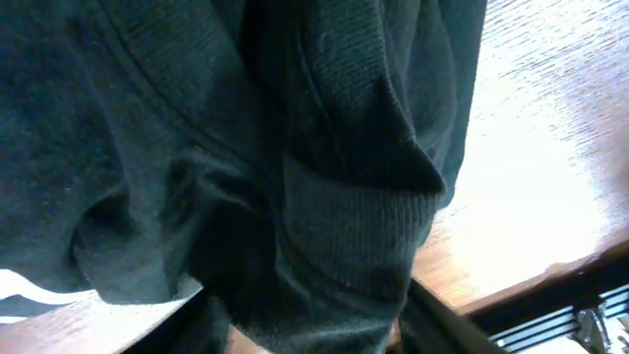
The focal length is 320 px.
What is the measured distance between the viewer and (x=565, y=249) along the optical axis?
0.766ft

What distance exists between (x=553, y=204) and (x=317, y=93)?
0.640 ft

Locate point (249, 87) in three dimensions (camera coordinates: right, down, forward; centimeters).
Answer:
(-2.1, -2.9, 10.0)

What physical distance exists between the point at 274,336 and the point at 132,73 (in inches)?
3.32

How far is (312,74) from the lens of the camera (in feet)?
0.27

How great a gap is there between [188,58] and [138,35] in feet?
0.04

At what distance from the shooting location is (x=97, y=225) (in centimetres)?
12.0

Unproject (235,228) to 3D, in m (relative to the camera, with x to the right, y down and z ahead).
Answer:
(-0.028, 0.017, 0.110)

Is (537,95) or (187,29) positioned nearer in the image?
(187,29)

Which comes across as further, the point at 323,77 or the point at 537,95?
the point at 537,95

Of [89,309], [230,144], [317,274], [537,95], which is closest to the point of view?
[317,274]

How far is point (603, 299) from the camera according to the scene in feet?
0.81

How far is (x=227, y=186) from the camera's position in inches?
4.28

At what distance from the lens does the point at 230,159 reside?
103mm

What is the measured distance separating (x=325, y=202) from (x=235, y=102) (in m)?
0.04

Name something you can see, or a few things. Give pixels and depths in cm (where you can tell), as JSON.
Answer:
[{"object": "brown wooden table", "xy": [532, 177], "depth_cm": 18.4}, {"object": "white strip", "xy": [24, 294]}, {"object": "ribbed hem band", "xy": [359, 221]}]

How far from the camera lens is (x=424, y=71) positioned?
11.3cm

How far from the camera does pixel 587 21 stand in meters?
0.13
